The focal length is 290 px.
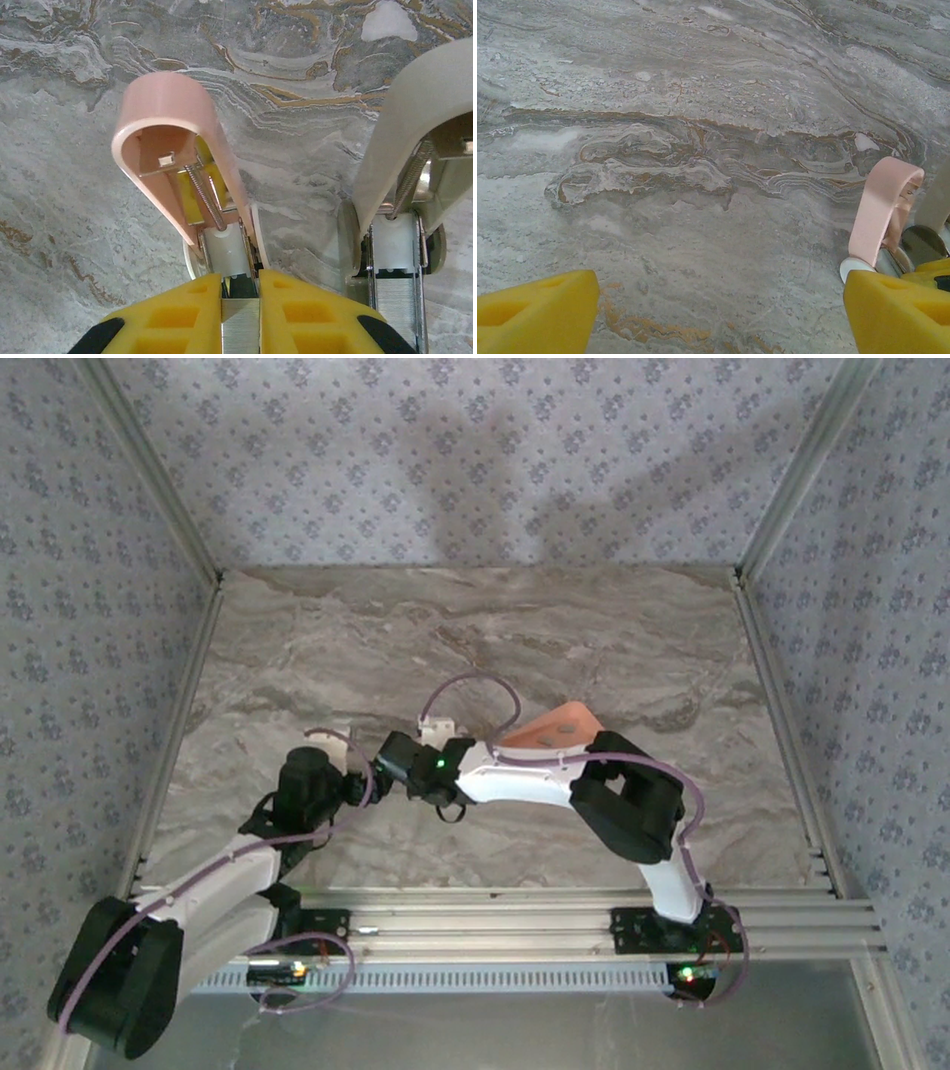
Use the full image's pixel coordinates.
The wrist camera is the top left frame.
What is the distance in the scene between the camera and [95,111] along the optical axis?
0.13 metres

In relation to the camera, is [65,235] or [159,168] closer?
[159,168]

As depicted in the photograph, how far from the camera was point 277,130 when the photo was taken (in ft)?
0.40

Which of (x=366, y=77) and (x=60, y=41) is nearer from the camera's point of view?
(x=366, y=77)

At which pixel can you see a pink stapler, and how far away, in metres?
(159, 110), 0.053 metres

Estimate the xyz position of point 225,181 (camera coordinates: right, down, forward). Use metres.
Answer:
(-0.003, 0.001, 0.073)

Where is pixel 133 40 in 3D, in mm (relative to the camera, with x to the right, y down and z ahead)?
(-48, -64, 133)

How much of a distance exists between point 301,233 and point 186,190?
0.06 meters

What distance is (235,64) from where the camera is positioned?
0.12m

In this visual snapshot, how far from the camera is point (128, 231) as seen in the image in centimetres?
12.7

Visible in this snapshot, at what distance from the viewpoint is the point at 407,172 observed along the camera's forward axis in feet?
0.24

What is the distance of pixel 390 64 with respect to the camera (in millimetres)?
116

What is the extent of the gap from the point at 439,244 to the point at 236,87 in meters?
0.09

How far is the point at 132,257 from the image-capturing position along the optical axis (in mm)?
126

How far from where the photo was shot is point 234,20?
126mm

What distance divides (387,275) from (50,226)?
0.467 feet

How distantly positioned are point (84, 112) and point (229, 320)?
0.365 ft

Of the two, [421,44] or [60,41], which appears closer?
[421,44]
